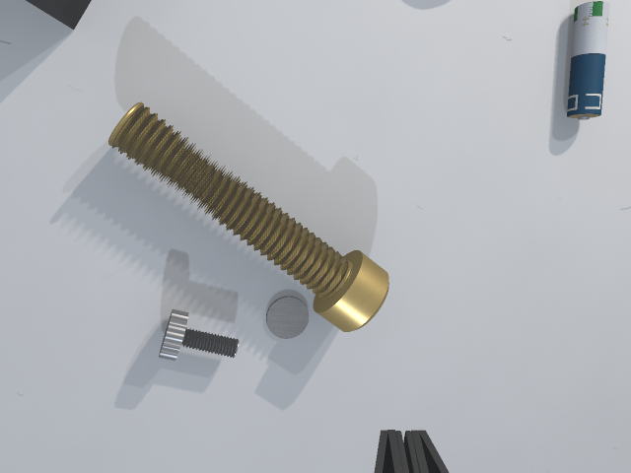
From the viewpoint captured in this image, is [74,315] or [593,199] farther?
[593,199]

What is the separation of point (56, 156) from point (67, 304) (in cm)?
5.7

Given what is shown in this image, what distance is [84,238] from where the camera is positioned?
0.188 m

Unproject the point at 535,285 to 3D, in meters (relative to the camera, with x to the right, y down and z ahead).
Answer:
(0.110, 0.024, 0.242)

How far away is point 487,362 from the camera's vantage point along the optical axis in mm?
239

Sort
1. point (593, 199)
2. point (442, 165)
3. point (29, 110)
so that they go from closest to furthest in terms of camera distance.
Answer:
point (29, 110)
point (442, 165)
point (593, 199)

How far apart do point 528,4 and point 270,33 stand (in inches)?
4.83

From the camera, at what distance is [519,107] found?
22.9cm

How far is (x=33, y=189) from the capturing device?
182 mm

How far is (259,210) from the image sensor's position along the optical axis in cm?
18.2

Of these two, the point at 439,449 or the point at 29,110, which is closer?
the point at 29,110

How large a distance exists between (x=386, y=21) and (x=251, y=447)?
195mm

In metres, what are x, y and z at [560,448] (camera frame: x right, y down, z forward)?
(0.129, 0.112, 0.256)

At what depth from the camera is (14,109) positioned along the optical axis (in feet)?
0.583

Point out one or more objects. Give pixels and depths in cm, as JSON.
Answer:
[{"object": "coin", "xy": [287, 317], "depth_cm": 21.0}, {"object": "battery", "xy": [588, 60], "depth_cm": 22.1}, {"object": "bolt", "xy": [257, 222], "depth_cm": 18.0}]

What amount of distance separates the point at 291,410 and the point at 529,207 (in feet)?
0.487

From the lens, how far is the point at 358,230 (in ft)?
0.707

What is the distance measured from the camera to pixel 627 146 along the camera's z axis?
0.247 meters
